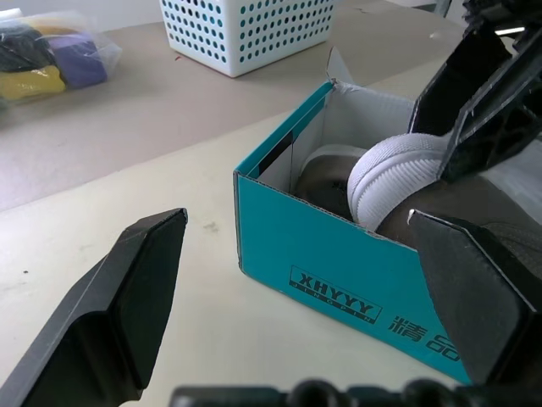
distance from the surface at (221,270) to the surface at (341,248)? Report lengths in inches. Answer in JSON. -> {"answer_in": 3.4}
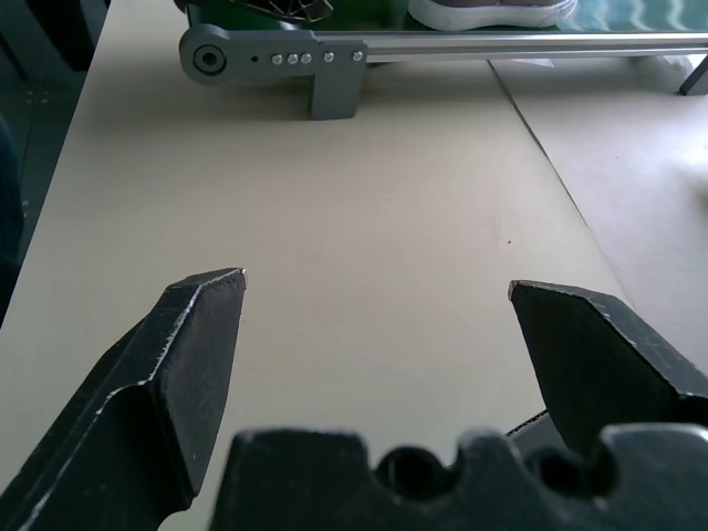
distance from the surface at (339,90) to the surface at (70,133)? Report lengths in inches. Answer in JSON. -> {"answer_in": 7.7}
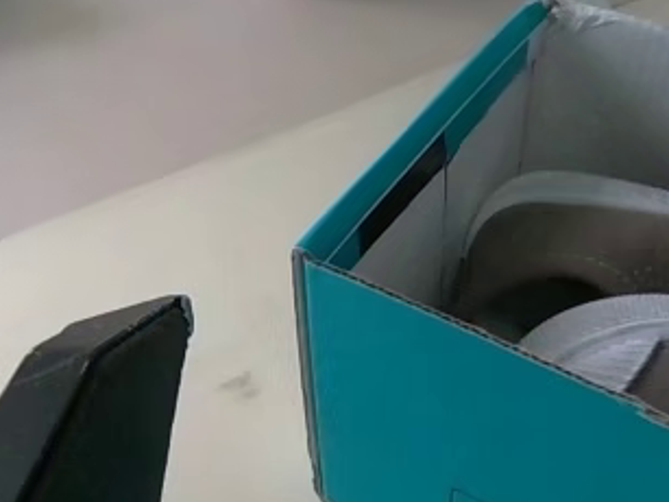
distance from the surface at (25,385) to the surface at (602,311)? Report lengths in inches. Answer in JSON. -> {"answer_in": 5.0}
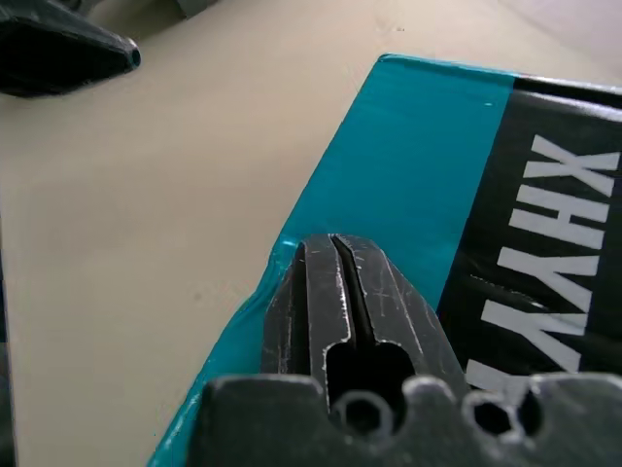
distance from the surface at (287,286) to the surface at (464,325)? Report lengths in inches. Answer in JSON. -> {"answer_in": 2.0}
